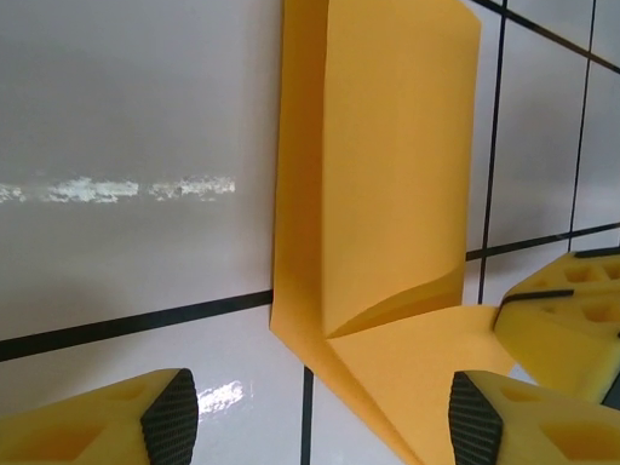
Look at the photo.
**Could you estimate how far point <122, 345> is from the camera in centimeters? Format: JSON**
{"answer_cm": 10.4}

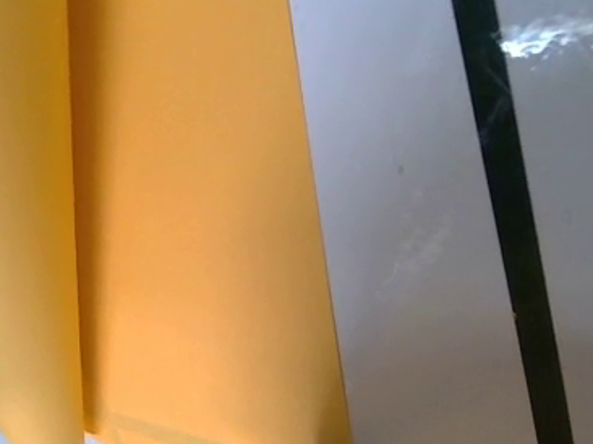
**Could you estimate how far point <258, 323> is from the camera in centimeters? Format: JSON**
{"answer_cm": 8.9}

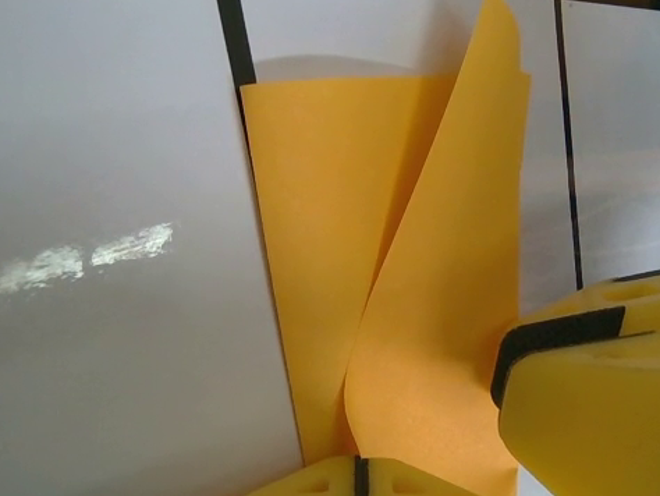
**Could you estimate how far point <469, 400> is from the camera in centimeters? Format: JSON**
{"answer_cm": 10.7}

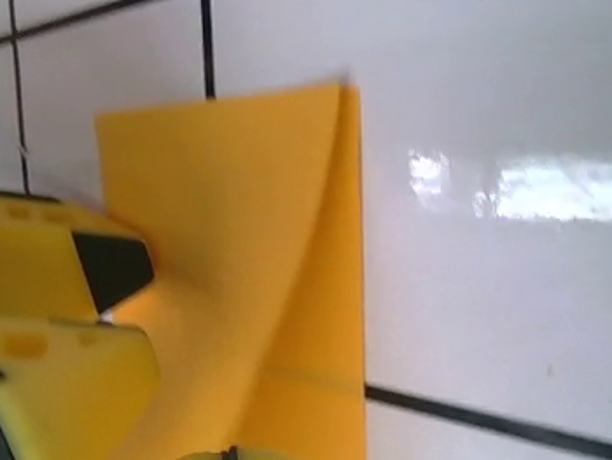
**Could you estimate how far point <139, 28> is from the camera in centimeters? Format: JSON**
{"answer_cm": 19.4}

